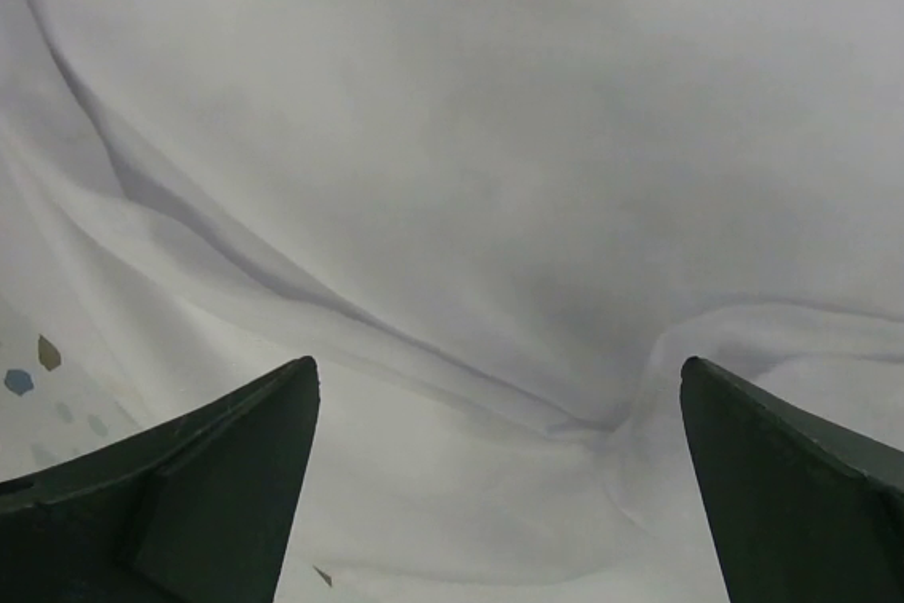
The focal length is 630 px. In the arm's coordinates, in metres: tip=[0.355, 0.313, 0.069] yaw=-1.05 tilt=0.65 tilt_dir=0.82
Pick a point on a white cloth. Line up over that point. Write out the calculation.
White cloth: at (475, 157)
Spot straight below the gripper: (537, 311)
Error right in the picture ≈ -0.019 m
Error up in the picture ≈ 0.048 m
Picture right, in the arm's axes = (cos(yaw), sin(yaw)) = (cos(-1.05), sin(-1.05)) = (0.498, -0.867)
Picture up, in the arm's axes = (-sin(yaw), cos(yaw)) = (0.867, 0.498)
Move = error right × picture right + error up × picture up = -0.019 × (0.498, -0.867) + 0.048 × (0.867, 0.498) = (0.032, 0.040) m
New position = tip + move = (0.355, 0.313) + (0.032, 0.040) = (0.387, 0.353) m
Distance to move = √(0.032² + 0.040²) = 0.051 m
Lined up before the move (within 0.02 m)? 0.051 ≥ 0.02, so no
